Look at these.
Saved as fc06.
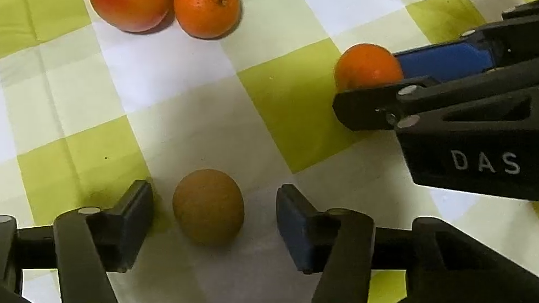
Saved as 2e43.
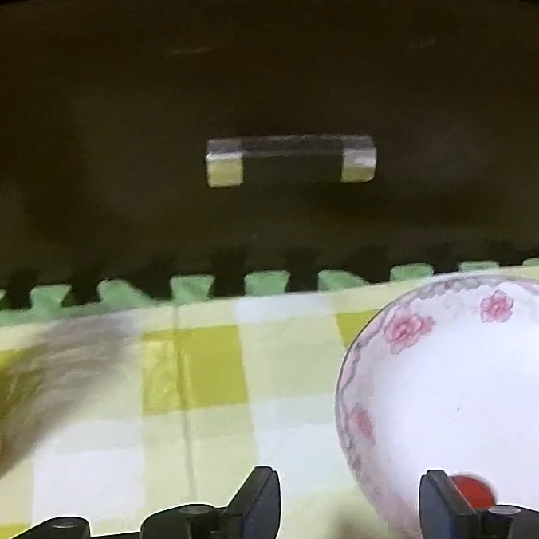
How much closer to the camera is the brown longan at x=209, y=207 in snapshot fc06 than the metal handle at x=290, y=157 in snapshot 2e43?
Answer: 6.1 in
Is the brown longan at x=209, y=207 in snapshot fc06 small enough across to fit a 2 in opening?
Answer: Yep
